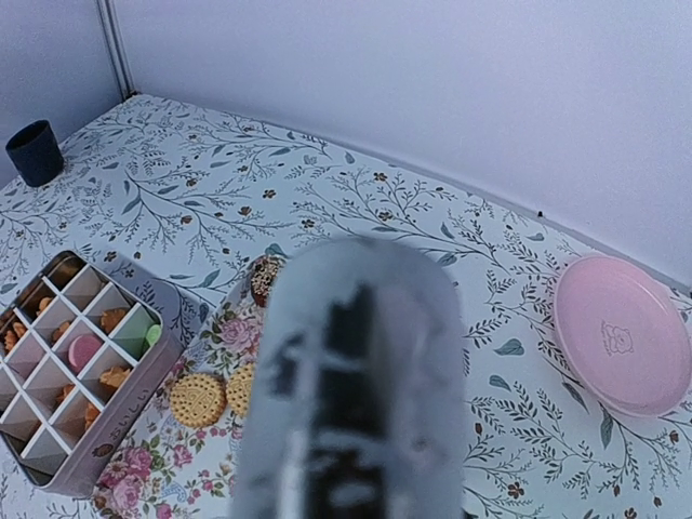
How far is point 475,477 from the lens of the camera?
0.799 ft

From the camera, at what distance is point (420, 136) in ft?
1.59

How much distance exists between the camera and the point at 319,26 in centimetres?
43.0

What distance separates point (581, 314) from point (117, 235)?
54.5cm

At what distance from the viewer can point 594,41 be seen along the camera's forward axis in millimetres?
284

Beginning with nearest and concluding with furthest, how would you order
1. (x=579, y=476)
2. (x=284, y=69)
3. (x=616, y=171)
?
(x=579, y=476), (x=616, y=171), (x=284, y=69)

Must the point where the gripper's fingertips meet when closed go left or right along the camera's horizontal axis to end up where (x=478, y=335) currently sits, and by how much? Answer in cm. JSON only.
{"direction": "right", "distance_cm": 12.3}

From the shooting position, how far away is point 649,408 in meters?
0.26

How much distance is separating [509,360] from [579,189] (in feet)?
0.85

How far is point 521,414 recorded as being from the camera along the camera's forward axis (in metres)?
0.28

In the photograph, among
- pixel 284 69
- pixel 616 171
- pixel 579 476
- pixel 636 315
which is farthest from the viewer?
pixel 284 69

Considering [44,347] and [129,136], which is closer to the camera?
[44,347]

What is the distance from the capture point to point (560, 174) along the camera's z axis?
0.41 m

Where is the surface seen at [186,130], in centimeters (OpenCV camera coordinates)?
(-27.0, -21.4, 55.6)

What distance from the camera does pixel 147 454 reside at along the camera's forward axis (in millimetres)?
241

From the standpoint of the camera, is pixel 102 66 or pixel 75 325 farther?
pixel 102 66

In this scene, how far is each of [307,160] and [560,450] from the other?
456mm

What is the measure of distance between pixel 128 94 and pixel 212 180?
0.49 metres

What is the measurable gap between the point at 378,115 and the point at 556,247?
0.30m

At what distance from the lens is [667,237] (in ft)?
1.22

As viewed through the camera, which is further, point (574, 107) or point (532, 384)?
point (574, 107)

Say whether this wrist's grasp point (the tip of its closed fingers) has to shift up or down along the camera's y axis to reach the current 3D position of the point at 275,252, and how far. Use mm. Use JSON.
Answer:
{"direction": "up", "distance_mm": 58}

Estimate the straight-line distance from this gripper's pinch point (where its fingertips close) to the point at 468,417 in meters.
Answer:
0.22

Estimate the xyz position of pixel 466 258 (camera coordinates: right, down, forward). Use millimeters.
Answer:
(131, 2, 390)

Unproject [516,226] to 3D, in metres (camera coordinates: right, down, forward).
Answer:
(0.211, -0.039, 0.426)

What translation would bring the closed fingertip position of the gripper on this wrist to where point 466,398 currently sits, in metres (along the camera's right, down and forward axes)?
(0.101, 0.068, 0.195)

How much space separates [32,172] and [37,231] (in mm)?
134
